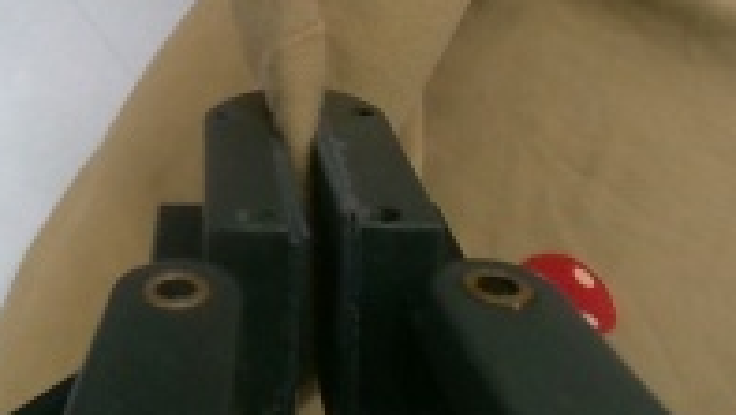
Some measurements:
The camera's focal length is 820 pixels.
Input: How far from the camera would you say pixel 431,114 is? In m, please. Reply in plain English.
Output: From the viewpoint of this photo, pixel 431,114 is 0.214 m away.
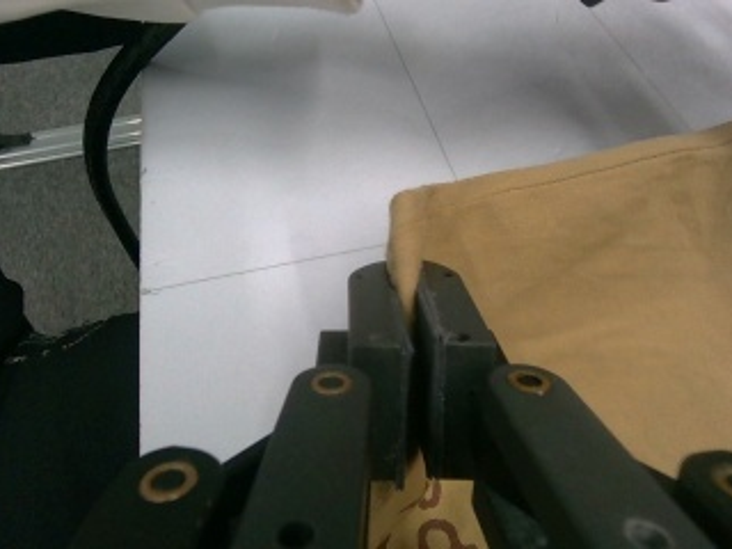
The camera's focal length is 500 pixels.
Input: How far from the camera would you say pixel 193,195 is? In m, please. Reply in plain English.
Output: From the viewpoint of this photo, pixel 193,195 is 0.169 m away.
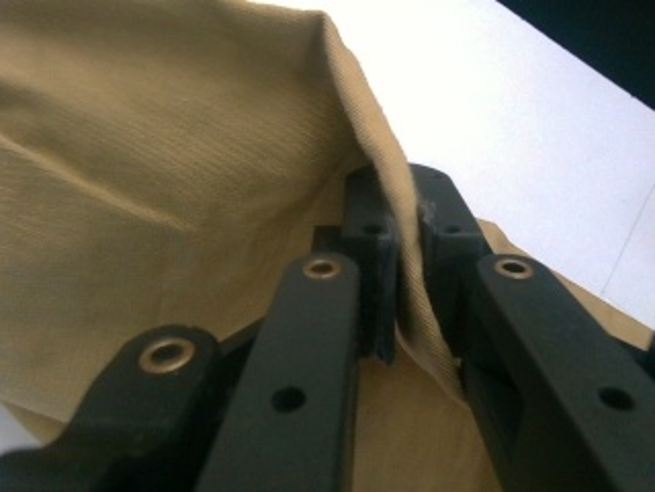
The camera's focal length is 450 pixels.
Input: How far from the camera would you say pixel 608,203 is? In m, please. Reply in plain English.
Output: From the viewpoint of this photo, pixel 608,203 is 0.289 m away.
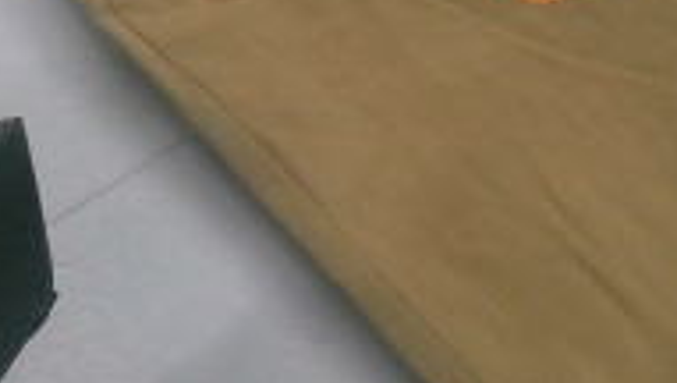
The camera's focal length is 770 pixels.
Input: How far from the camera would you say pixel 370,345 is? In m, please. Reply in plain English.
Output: From the viewpoint of this photo, pixel 370,345 is 0.146 m away.
